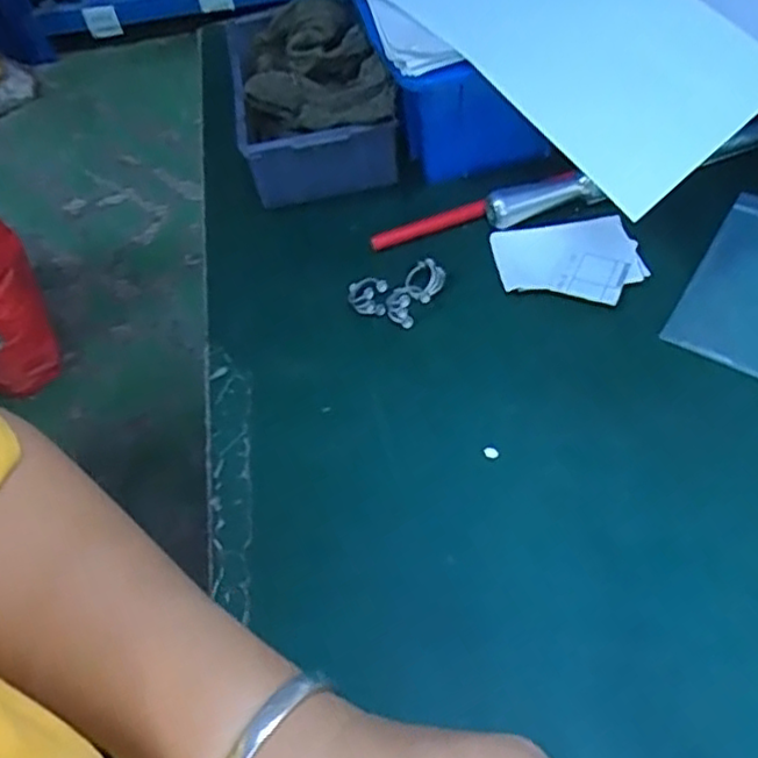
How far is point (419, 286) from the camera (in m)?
0.410
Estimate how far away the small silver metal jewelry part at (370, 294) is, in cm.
41.8
